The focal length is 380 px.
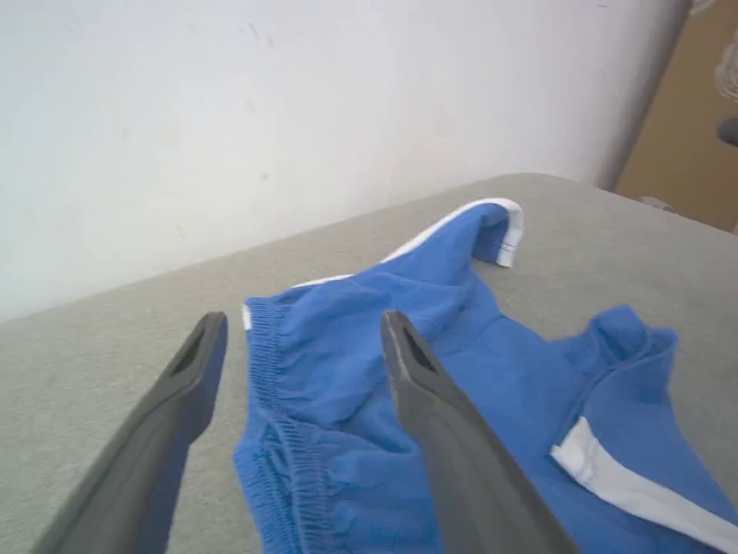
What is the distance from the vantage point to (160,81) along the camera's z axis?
372 millimetres

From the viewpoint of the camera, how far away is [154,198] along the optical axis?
422 millimetres

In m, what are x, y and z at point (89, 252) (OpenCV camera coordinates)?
(-0.331, -0.030, 0.404)

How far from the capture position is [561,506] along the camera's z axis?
0.175m

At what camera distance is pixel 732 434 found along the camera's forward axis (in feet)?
0.768

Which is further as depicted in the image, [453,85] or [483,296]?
[453,85]

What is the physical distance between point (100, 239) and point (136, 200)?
0.064 metres

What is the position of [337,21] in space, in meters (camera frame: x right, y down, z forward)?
(-0.038, -0.304, 0.454)

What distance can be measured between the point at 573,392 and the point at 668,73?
3.015 feet

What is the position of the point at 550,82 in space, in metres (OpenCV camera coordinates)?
(0.324, -0.349, 0.725)

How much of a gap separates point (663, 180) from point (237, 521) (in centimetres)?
106.6

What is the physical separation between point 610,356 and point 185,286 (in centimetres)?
33.9

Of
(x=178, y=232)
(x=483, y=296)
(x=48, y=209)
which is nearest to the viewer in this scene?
(x=483, y=296)

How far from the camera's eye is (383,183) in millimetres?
614

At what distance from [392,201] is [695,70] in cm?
68.5

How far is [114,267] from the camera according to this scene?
0.428 metres

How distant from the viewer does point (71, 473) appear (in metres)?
0.176

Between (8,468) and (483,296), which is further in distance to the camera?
(483,296)

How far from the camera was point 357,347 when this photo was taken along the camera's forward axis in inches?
9.48

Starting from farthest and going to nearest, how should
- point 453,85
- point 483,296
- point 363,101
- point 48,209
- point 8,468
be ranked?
point 453,85 > point 363,101 > point 48,209 > point 483,296 > point 8,468

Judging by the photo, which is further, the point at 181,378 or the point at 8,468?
the point at 8,468

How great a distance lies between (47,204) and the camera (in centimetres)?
35.8

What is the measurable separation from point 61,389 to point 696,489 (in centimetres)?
37.1
